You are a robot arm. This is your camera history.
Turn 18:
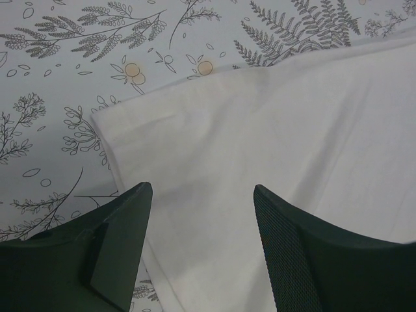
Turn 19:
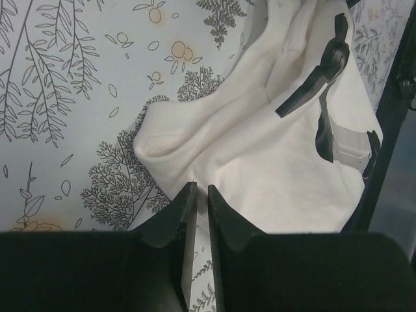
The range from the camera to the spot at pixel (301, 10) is 21.4 centimeters.
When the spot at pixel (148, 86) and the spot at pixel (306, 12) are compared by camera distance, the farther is the spot at pixel (306, 12).
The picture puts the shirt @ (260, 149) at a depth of 17.5 centimeters.
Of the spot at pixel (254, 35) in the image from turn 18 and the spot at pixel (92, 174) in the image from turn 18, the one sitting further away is the spot at pixel (254, 35) in the image from turn 18.
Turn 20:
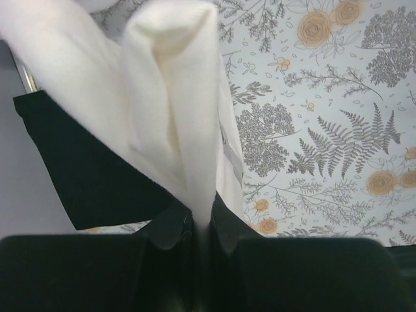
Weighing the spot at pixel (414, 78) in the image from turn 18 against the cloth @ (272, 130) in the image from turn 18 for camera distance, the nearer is the cloth @ (272, 130) in the image from turn 18.
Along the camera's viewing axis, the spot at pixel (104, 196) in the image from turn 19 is 15.1 centimeters out.
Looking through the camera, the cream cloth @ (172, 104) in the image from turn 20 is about 14.7 centimeters away.
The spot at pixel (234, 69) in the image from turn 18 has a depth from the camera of 21.4 centimeters.
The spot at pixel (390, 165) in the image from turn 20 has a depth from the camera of 35.8 centimeters.
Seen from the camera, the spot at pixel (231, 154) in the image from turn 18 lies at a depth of 21.7 centimeters.
